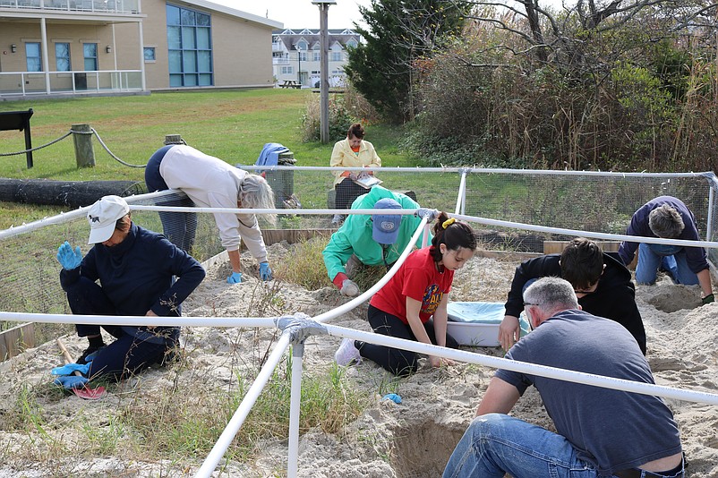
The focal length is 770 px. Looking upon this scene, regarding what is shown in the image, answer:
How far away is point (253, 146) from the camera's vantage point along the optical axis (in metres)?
15.4

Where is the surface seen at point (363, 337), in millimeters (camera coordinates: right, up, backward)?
(14, -348, -2723)

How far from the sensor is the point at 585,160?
10328 millimetres

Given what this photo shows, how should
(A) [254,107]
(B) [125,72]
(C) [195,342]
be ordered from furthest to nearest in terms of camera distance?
1. (B) [125,72]
2. (A) [254,107]
3. (C) [195,342]

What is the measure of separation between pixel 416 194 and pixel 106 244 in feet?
15.8

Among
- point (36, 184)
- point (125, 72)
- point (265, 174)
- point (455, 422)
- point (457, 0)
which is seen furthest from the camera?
point (125, 72)

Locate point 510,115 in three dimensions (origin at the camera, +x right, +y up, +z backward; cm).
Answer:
(217, 176, -1094)

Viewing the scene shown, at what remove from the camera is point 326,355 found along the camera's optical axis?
493 centimetres

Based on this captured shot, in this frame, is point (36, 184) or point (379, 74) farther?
point (379, 74)

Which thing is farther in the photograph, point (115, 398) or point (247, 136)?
point (247, 136)

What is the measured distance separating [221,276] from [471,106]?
684 centimetres

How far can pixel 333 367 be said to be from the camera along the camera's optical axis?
4160 millimetres

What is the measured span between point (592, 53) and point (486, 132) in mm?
1867

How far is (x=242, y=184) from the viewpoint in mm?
6379

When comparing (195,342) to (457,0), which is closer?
(195,342)

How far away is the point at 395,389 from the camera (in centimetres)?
433

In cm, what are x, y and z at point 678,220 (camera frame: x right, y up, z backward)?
(237, 14, -570)

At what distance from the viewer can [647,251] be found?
638 centimetres

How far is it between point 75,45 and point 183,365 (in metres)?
31.6

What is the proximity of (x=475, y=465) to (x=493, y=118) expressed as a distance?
9.05 meters

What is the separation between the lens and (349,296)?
584 cm

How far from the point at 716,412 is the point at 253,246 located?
399 cm

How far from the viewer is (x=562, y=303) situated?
10.8 ft
